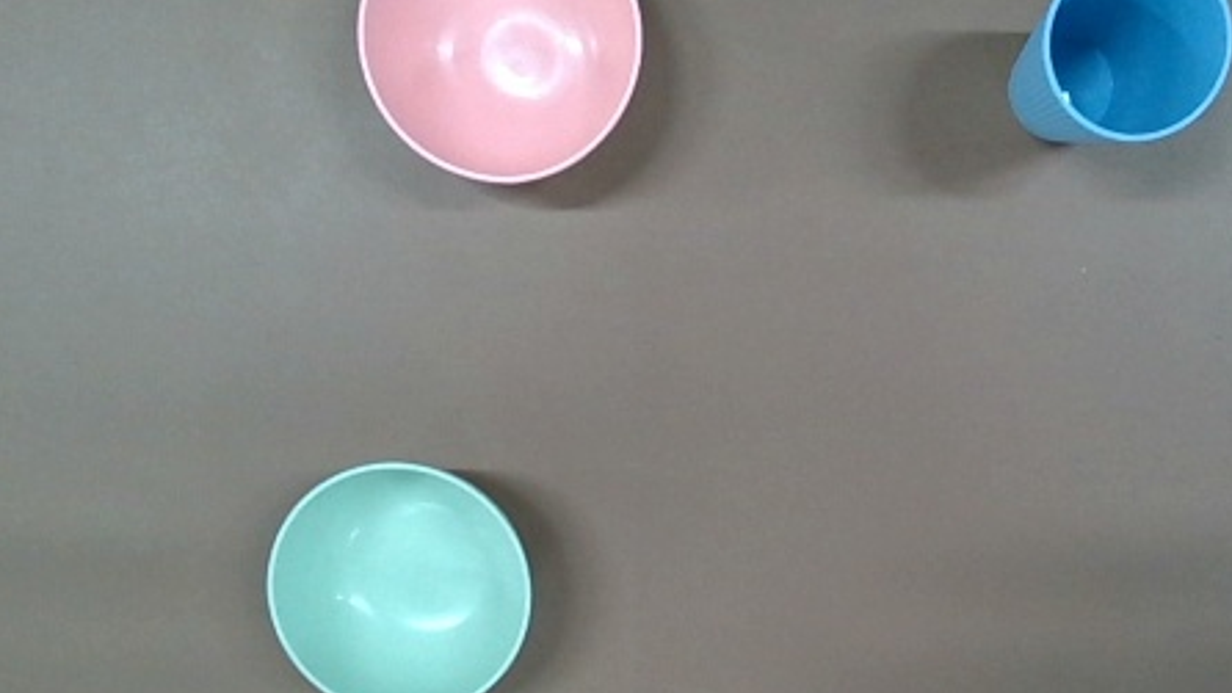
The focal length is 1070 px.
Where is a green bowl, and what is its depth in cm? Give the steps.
Position in the image: (401, 592)
Opposite edges: (269, 590), (528, 590)
Span in pixels = 528 - 269 = 259 px
Physical span ≈ 13.4 cm
Depth = focal length × physical span / span in pixels = 1070 × 13.4 / 259 = 55.4 cm
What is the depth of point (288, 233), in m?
0.574
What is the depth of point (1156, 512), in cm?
59.7
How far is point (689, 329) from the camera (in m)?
0.582
